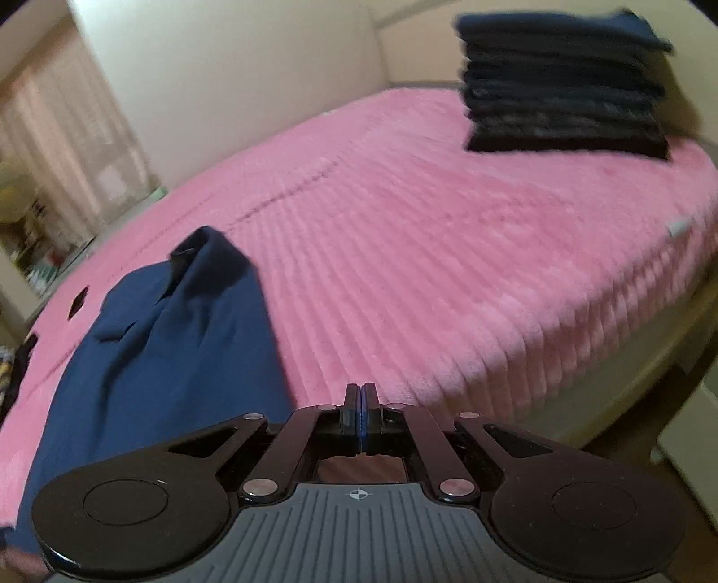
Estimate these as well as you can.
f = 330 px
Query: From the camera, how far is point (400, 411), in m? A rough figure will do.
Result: ~0.10 metres.
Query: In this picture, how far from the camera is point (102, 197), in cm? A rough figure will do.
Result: ~174 centimetres.
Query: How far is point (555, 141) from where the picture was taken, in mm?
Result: ~362 millimetres.
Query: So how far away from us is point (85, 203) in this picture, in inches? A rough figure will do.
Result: ~67 inches.
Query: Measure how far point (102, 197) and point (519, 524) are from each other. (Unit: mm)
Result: ~2611 millimetres.
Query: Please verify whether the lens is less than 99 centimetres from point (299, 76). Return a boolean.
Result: False
